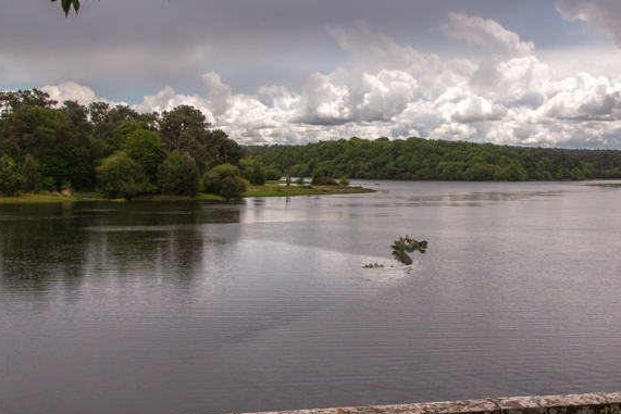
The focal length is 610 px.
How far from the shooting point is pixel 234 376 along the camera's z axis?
46.2 feet

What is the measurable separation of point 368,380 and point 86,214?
5529 cm

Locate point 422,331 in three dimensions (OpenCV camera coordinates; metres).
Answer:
(3.30, 3.66, 17.58)

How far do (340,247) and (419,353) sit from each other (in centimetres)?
2190

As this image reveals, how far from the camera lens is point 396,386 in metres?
13.1

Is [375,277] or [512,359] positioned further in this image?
[375,277]

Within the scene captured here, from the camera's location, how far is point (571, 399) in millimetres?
4934

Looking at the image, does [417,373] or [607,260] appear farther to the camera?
[607,260]

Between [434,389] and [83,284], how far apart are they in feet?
55.8

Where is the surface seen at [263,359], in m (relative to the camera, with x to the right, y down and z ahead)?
(-1.13, 3.81, 15.32)

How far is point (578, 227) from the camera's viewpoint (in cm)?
4984

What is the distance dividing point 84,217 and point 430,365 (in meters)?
50.6

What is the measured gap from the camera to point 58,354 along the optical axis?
52.6ft

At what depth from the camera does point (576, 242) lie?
3895 cm

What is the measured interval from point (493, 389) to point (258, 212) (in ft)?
192

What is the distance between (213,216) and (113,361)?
47899 mm

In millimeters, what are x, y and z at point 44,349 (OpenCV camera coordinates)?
(-6962, 3757, 16555)

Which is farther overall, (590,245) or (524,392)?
(590,245)

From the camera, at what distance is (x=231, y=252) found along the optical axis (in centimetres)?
3490

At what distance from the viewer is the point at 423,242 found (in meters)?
33.3

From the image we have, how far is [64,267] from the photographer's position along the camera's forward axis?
95.6 feet

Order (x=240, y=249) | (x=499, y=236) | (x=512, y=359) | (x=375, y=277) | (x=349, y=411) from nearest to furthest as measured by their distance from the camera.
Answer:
(x=349, y=411) < (x=512, y=359) < (x=375, y=277) < (x=240, y=249) < (x=499, y=236)

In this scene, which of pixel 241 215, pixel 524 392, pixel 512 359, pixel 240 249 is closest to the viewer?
pixel 524 392
